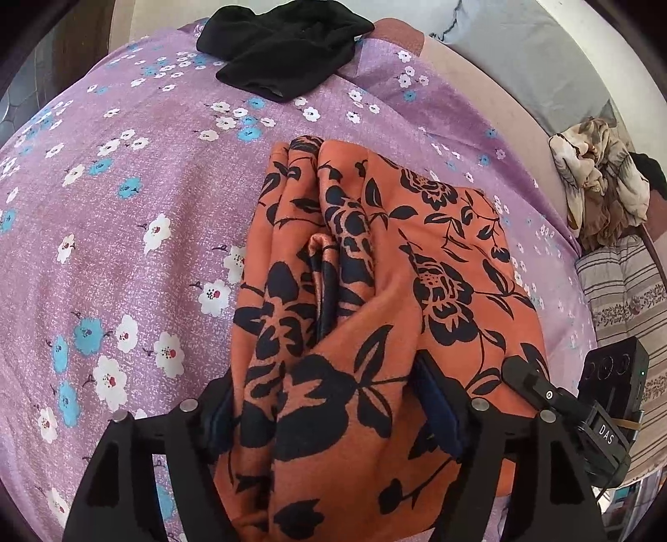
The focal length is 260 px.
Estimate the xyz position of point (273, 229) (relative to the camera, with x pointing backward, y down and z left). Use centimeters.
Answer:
(-11.9, -2.7, 2.8)

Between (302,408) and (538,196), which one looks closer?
(302,408)

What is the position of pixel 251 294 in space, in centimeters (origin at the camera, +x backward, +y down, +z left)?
(-10.4, 0.3, 3.4)

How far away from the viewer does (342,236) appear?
107 mm

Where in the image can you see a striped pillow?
[630,300]

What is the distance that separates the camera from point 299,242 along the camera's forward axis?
0.109 m

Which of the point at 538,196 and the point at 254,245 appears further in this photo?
the point at 538,196

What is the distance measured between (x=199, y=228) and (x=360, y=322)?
11.1 cm

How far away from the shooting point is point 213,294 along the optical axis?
4.77 inches

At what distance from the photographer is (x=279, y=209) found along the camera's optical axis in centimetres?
12.0

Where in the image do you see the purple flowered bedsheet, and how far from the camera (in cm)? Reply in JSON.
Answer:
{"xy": [125, 209], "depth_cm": 11.8}

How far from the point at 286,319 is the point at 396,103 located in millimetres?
419

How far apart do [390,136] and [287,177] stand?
22.8 cm

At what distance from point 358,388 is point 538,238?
55.6 centimetres

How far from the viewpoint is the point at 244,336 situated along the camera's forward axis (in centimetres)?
9.4

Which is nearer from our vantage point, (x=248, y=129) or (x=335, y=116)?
(x=248, y=129)

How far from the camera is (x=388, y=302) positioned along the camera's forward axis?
0.094m

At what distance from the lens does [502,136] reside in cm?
33.0

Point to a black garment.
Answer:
(284, 46)

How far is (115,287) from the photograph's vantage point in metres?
0.099
